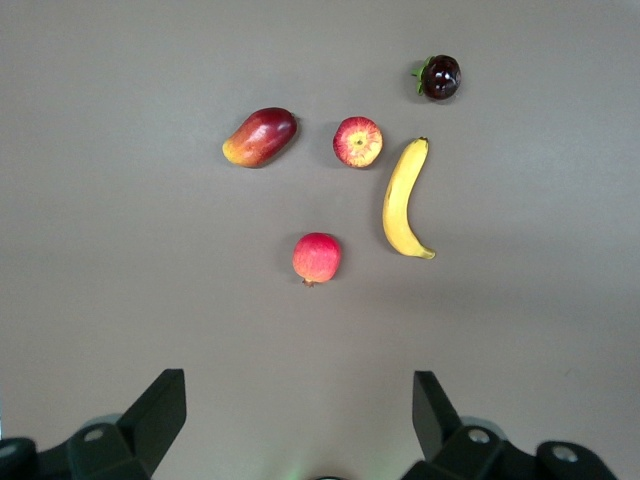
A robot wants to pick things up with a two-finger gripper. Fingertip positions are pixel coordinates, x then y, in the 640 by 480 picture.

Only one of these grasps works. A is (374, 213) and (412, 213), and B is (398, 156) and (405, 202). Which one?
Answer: A

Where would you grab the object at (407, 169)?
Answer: [[374, 205], [413, 200]]

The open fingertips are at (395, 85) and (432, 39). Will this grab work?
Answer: No

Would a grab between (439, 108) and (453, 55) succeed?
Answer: Yes

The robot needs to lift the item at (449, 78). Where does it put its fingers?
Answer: [[418, 61], [456, 99]]

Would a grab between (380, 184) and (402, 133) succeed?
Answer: No

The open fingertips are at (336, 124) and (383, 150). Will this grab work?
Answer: Yes

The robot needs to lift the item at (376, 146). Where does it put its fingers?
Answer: [[329, 134], [385, 152]]

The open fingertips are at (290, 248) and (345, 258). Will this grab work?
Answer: Yes

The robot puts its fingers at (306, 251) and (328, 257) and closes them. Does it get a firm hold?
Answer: No

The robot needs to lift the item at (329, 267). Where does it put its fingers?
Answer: [[290, 246], [343, 265]]

